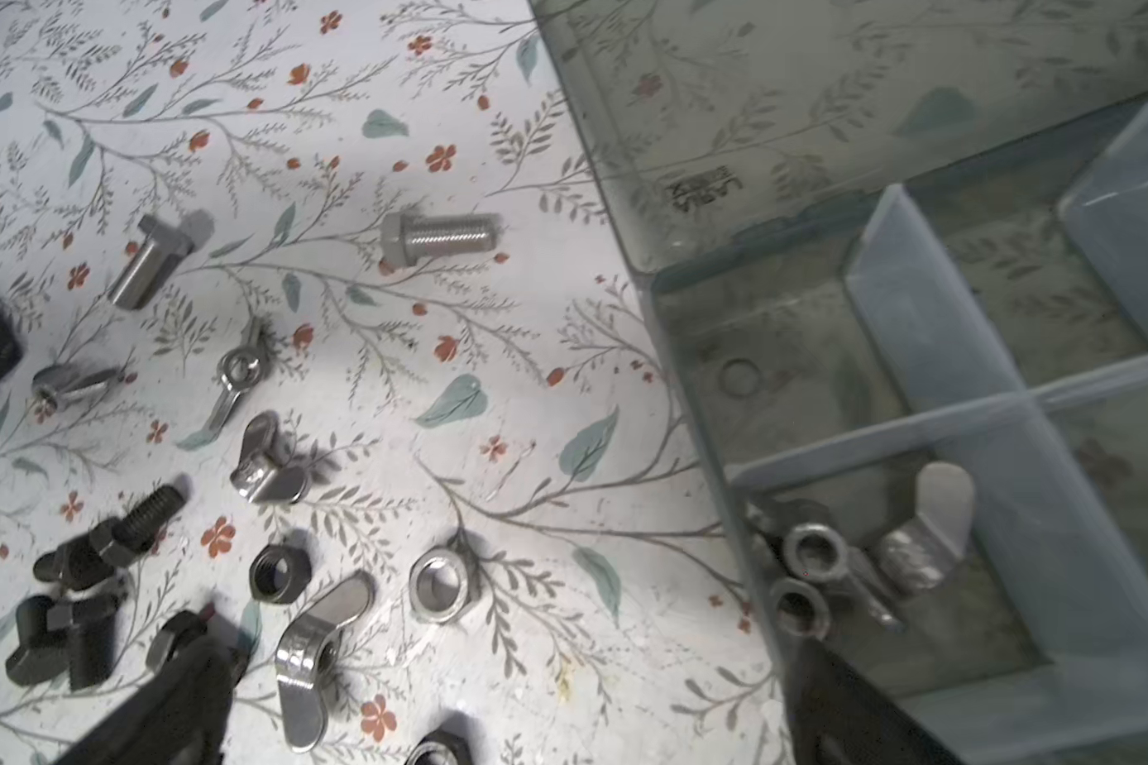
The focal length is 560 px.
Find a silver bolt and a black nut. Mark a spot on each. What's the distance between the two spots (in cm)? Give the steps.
Silver bolt: pixel (418, 237), depth ≈ 25.6 cm
Black nut: pixel (281, 568), depth ≈ 23.6 cm
Gap in the image plane ≈ 14.6 cm
Depth gap = 25.6 − 23.6 = 2.0 cm
Straight-line distance = √(gap in the image plane² + depth gap²) = √(14.6² + 2.0²) = 14.7 cm
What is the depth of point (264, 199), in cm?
31.6
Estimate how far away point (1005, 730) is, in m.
0.12
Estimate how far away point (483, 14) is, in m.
0.32
